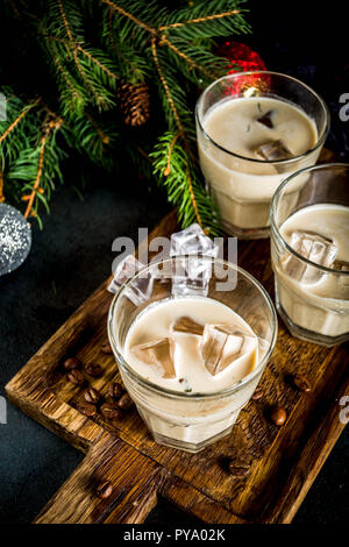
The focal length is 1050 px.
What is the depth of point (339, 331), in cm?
65.5
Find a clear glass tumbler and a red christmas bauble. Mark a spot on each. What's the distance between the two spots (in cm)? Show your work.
Clear glass tumbler: at (192, 407), depth ~ 56.7 cm
Red christmas bauble: at (243, 65), depth ~ 71.4 cm
Gap in the image plane ~ 21.7 cm
Depth gap = 71.4 - 56.7 = 14.7 cm
Total distance = sqrt(gap in the image plane**2 + depth gap**2) = sqrt(21.7**2 + 14.7**2) = 26.2 cm
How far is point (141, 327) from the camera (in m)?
0.622
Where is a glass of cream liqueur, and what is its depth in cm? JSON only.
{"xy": [192, 347], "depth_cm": 60.2}
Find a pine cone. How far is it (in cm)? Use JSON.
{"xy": [134, 102], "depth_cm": 70.1}
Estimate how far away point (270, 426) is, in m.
0.629
